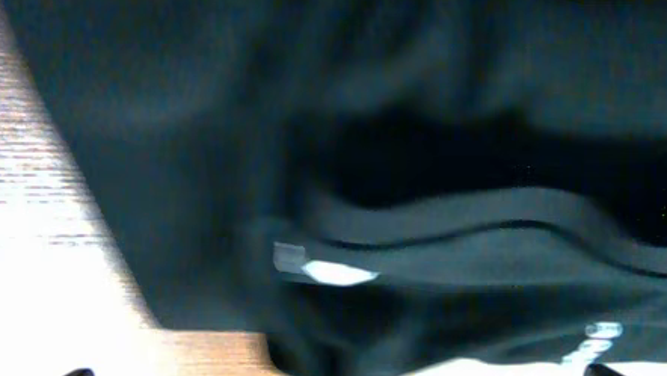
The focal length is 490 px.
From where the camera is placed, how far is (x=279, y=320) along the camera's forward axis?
199 millimetres

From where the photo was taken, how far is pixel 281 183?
0.173m

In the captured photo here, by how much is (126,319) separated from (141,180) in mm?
69

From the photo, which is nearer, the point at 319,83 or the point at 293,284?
the point at 319,83

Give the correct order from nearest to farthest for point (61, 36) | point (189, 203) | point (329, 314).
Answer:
point (61, 36) < point (189, 203) < point (329, 314)

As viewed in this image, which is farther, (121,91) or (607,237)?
(607,237)

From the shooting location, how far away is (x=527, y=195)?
6.97 inches

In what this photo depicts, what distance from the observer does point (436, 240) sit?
180mm

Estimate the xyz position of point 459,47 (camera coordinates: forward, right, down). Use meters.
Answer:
(0.153, 0.039, -0.043)

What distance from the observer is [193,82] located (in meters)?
0.151

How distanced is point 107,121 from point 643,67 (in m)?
0.175

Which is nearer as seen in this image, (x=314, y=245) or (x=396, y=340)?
(x=314, y=245)

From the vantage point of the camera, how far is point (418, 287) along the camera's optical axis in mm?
199

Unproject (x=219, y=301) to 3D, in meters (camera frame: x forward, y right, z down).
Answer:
(0.196, -0.046, 0.046)

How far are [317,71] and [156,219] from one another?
3.09 inches

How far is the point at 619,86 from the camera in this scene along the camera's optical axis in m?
0.166

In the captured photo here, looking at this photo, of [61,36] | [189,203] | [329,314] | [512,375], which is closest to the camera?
[61,36]

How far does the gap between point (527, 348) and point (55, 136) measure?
21.4cm

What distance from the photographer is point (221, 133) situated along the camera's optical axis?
162 mm

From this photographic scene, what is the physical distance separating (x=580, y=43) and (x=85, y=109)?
15.6 cm

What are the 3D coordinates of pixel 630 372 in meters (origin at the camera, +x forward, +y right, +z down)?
(0.256, 0.162, 0.100)

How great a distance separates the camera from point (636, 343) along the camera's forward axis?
0.765ft

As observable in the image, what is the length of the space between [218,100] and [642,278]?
0.590 feet
